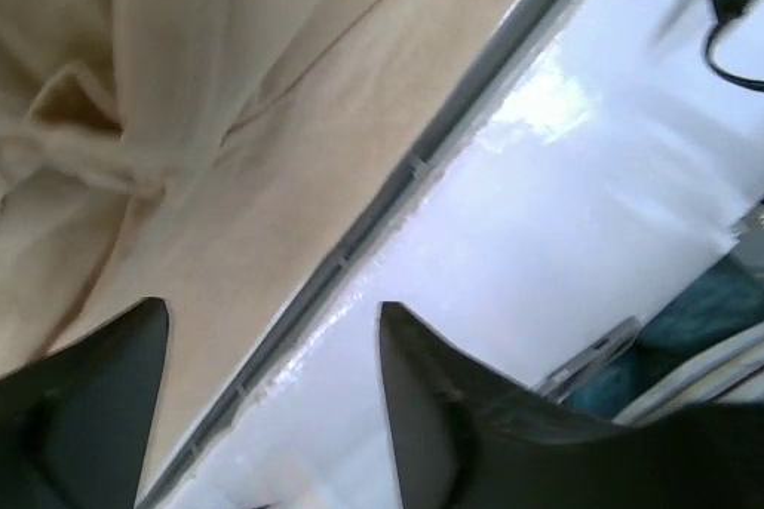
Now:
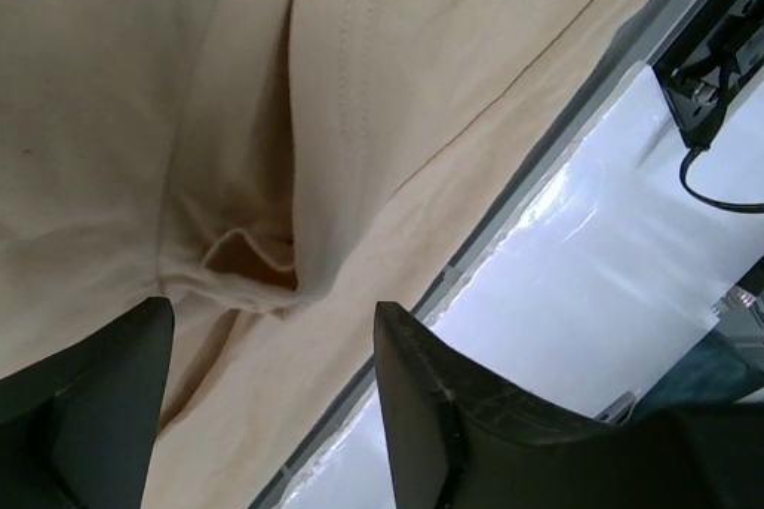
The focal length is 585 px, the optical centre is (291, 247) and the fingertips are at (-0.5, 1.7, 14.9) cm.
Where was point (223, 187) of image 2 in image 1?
[52, 6]
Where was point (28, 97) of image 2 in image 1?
out of view
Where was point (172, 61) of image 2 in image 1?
out of view
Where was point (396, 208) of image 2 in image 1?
[334, 73]
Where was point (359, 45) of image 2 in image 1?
out of view
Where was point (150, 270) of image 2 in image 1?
out of view
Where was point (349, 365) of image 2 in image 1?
[294, 271]
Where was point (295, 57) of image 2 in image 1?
out of view
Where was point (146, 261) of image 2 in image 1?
out of view
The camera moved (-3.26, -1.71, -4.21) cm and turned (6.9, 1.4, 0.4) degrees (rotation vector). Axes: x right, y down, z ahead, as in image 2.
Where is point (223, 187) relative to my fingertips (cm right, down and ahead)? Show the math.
Same point in image 1: (52, 6)
Lens distortion: small
Without the rotation = (52, 6) rotated by (-6.9, -1.4, -0.4) degrees = (44, 85)
Shift in x = 44 - 223 = -179 px
Pixels from centre = 44 - 291 = -247 px
Depth = (focal length × move right - pixels from centre × move ahead) / shift = (585 × (-3.26) - (-247) × (-4.21)) / (-179) = (-1907.1 - 1039.87) / (-179) = -2946.97 / (-179) = 16.5 cm
Right of the camera = (x - centre x) × depth / focal length = (223 - 291) × 16.5 / 585 = -1.9 cm
Down from the camera = (y - centre y) × depth / focal length = (187 - 247) × 16.5 / 585 = -1.7 cm
From the fingertips = (right, down, depth) - fingertips = (-1.9, -1.7, 16.5) - (-0.5, 1.7, 14.9) = (-1.4, -3.4, 1.6) cm
Would the fingertips close on that exact spot? no
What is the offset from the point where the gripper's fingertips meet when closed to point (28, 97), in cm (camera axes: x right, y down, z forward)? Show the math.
Same point in image 1: out of view, so can't triangulate
Depth by eye ≈ 13.2 cm
Right of the camera = (x - centre x) × depth / focal length = (28 - 291) × 13.2 / 585 = -5.9 cm
Down from the camera = (y - centre y) × depth / focal length = (97 - 247) × 13.2 / 585 = -3.4 cm
From the fingertips = (right, down, depth) - fingertips = (-5.9, -3.4, 13.2) - (-0.5, 1.7, 14.9) = (-5.4, -5.1, -1.7) cm
Would the fingertips close on that exact spot? no
